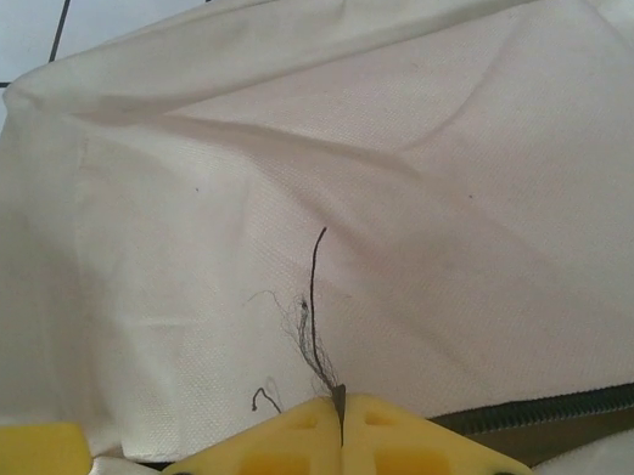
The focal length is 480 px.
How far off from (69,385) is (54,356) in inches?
0.61

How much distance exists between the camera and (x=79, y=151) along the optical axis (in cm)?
21.4

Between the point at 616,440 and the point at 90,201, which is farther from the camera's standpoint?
the point at 90,201

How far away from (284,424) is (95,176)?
17.2 centimetres

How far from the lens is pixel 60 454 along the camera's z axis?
0.134 m

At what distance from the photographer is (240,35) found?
225 mm

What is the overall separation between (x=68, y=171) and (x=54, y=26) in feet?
0.523

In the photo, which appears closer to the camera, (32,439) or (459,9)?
(32,439)

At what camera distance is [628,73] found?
186 mm

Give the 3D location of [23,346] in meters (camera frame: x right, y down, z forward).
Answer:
(-0.128, 0.048, 0.211)

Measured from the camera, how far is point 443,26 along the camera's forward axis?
20.9cm

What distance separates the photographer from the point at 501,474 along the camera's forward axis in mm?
61

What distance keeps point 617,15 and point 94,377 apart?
26.5 cm

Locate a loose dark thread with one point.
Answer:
(312, 292)

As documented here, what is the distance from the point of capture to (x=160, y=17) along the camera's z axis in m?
0.297

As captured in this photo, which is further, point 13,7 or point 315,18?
point 13,7

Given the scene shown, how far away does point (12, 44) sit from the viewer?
31.7cm

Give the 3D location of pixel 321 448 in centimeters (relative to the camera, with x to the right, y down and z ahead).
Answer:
(0.1, 3.1, 7.0)
